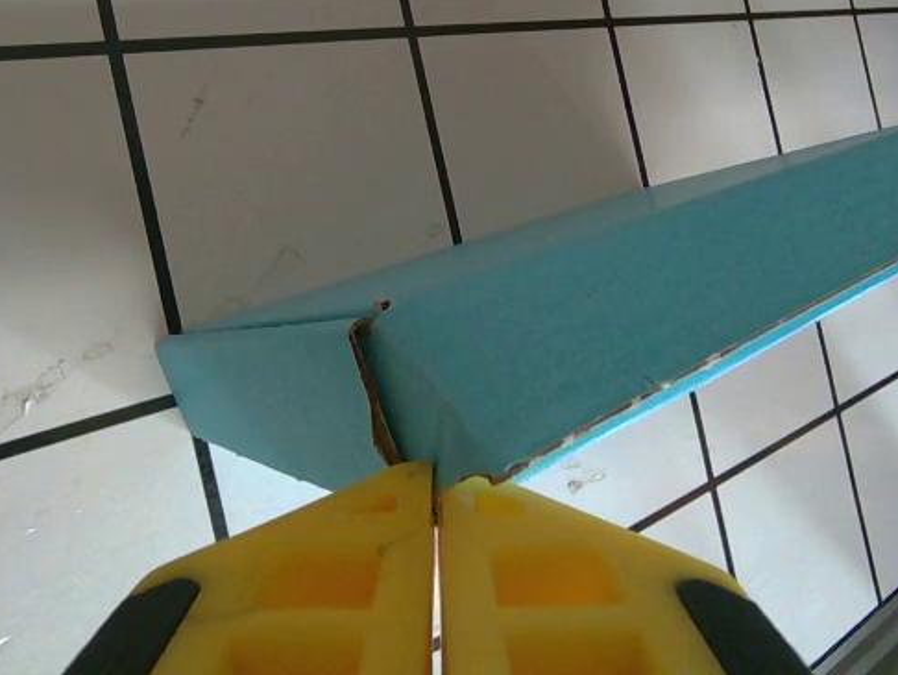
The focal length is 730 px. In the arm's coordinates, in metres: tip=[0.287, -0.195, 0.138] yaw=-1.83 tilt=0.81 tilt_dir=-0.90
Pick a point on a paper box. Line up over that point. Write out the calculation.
Paper box: at (485, 355)
Where the gripper would land: (290, 457)
Error right in the picture ≈ 0.003 m
Error up in the picture ≈ 0.018 m
Picture right, in the arm's axes = (cos(yaw), sin(yaw)) = (cos(-1.83), sin(-1.83)) = (-0.256, -0.967)
Picture up, in the arm's axes = (-sin(yaw), cos(yaw)) = (0.967, -0.256)
Move = error right × picture right + error up × picture up = 0.003 × (-0.256, -0.967) + 0.018 × (0.967, -0.256) = (0.017, -0.008) m
Goal = tip + move = (0.287, -0.195) + (0.017, -0.008) = (0.304, -0.203) m
Distance to move = √(0.017² + (-0.008)²) = 0.019 m
Lined up before the move (within 0.02 m)? 0.019 < 0.02, so yes
